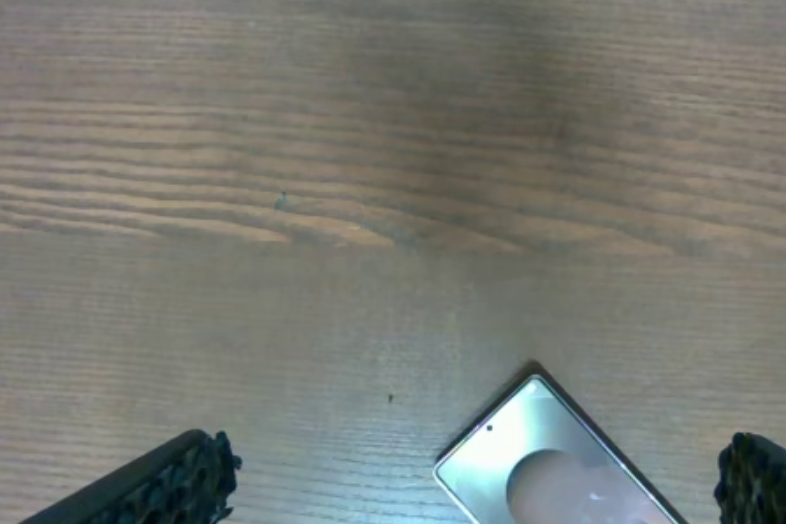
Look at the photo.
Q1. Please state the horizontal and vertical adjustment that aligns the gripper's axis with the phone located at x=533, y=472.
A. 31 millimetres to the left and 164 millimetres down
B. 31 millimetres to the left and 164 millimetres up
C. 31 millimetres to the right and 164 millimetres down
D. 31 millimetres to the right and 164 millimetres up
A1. C.

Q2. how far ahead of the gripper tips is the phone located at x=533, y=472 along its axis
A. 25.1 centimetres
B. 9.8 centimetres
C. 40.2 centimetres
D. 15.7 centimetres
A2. D.

